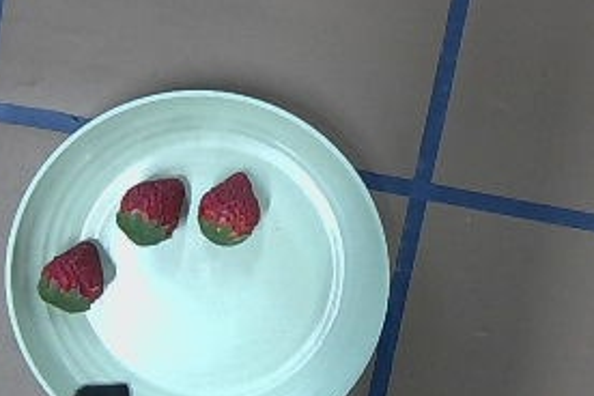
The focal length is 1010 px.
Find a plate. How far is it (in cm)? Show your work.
Pixel: (237, 345)
Edge pixels: (37, 177), (362, 370)
Apparent span = √((362 − 37)² + (370 − 177)²) = 378 px
Physical span ≈ 19.7 cm
Distance = focal length × physical span ÷ apparent span = 1010 × 19.7 ÷ 378 = 52.6 cm
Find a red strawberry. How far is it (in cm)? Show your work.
Pixel: (227, 216)
Edge pixels: (215, 185), (242, 239)
Apparent span = √((242 − 215)² + (239 − 185)²) = 60 px
Physical span ≈ 3.1 cm
Distance = focal length × physical span ÷ apparent span = 1010 × 3.1 ÷ 60 = 52.2 cm
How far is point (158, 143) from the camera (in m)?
0.530
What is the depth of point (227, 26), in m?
0.534
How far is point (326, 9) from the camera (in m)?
0.536
